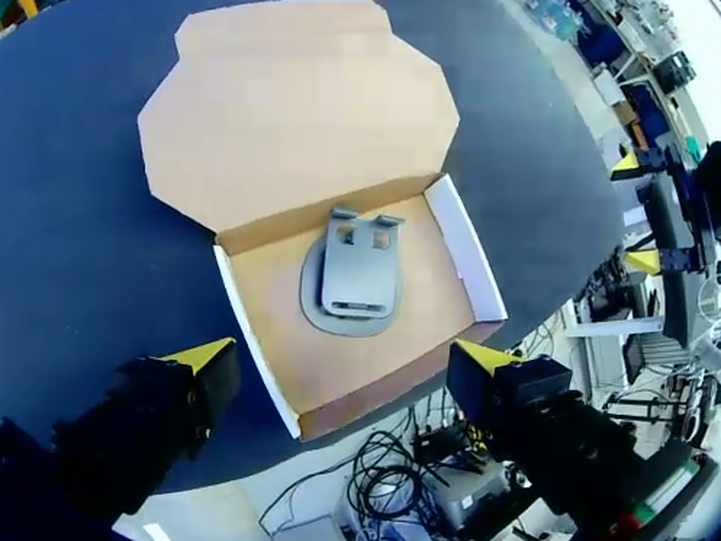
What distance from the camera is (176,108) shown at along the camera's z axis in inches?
6.59

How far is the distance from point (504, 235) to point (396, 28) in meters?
0.306

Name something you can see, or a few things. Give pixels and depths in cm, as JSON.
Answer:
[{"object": "lid", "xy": [299, 97], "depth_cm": 20.1}, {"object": "stand", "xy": [354, 285], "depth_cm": 23.2}, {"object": "tray", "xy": [466, 250], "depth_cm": 25.7}]

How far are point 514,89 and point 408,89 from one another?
26.9 centimetres

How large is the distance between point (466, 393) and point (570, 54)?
13.476ft

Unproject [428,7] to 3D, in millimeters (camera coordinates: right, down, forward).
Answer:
(120, -419, 352)

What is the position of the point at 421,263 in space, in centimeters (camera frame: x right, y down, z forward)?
(5.4, -0.6, 26.8)

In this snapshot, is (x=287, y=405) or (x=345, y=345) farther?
(x=345, y=345)

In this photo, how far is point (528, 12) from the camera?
2.148 meters

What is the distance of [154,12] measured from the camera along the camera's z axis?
0.212 m

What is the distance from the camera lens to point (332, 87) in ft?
0.689

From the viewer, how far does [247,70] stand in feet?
0.601

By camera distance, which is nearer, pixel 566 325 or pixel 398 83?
pixel 398 83

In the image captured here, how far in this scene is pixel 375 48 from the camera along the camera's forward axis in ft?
0.722

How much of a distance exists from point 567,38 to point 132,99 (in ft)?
13.745

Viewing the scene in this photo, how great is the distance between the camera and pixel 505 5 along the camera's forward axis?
1971mm

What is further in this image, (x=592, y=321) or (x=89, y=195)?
(x=592, y=321)

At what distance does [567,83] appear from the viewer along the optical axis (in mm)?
1979
